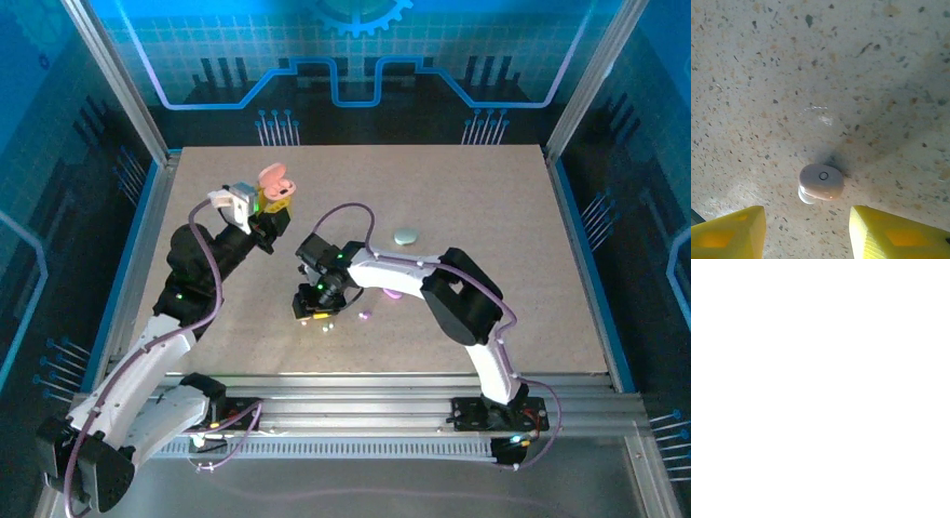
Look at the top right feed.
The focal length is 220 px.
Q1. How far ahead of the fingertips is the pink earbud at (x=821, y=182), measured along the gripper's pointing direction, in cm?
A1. 1.1 centimetres

